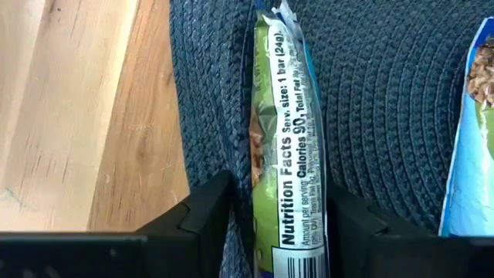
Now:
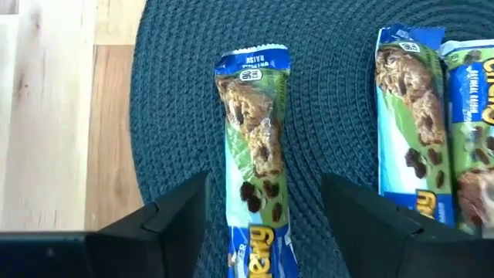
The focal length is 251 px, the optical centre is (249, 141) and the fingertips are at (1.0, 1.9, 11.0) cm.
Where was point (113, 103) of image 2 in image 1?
[154, 51]
